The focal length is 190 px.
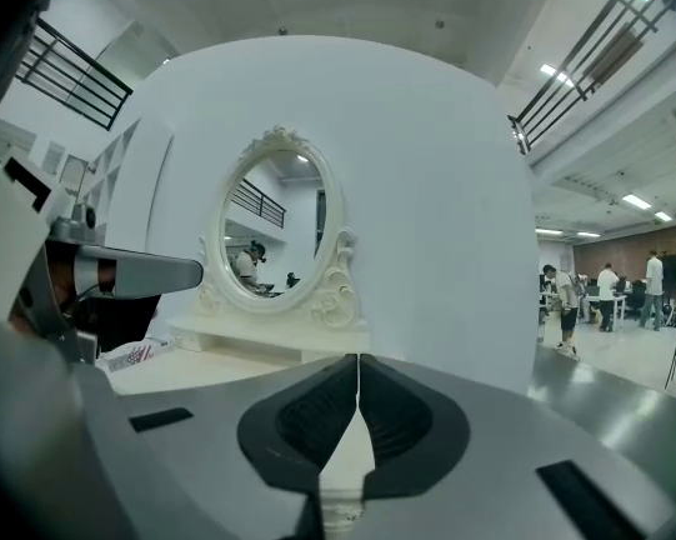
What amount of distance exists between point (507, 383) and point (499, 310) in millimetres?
299

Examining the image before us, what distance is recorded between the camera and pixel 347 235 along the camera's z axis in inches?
22.81

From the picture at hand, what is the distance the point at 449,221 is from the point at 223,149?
1.00 m

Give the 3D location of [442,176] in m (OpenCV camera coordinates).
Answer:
(0.374, -0.337, 0.572)

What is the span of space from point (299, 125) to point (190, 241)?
26.31 inches

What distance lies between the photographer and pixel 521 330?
0.49 meters

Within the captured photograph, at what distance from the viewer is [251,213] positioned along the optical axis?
72.0 cm

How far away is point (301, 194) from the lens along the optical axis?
676mm

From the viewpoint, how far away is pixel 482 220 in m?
0.54

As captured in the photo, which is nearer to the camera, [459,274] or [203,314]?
[459,274]

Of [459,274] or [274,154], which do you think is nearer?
[459,274]

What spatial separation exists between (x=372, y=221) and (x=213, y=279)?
2.056 ft

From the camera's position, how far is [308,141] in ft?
2.02

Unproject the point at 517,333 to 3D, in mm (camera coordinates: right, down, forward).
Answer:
(647, 242, 496)

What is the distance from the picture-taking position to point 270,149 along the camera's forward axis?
2.180 feet

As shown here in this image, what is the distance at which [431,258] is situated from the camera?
572mm

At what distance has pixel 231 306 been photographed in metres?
0.65

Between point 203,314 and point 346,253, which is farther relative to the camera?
point 203,314

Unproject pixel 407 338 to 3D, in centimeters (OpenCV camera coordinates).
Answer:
(22.4, 22.5, 57.2)

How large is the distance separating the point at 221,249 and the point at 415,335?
0.78 meters

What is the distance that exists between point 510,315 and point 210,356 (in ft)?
3.38
